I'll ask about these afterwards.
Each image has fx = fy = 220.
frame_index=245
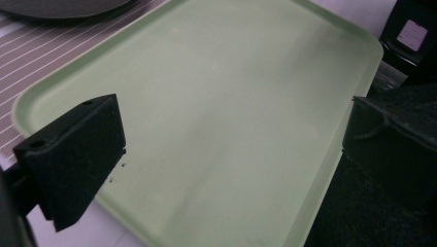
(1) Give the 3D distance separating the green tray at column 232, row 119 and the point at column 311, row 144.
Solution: 8.4 centimeters
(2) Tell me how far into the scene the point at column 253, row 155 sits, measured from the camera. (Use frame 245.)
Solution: 21.0 centimeters
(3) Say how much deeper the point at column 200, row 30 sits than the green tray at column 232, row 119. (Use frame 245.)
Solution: 5.7 centimeters
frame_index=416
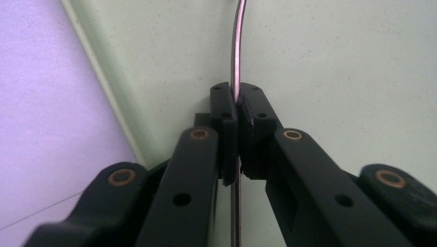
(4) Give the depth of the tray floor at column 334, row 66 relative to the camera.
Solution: 11.7 centimeters
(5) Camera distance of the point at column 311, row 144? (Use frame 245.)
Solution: 22.5 centimeters
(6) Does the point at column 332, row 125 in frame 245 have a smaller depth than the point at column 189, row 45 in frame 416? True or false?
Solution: false
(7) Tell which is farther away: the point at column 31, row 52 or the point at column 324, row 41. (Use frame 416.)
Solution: the point at column 324, row 41
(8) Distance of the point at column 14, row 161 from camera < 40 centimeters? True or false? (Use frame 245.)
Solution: true
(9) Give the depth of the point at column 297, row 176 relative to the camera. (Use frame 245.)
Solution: 20.6 centimeters
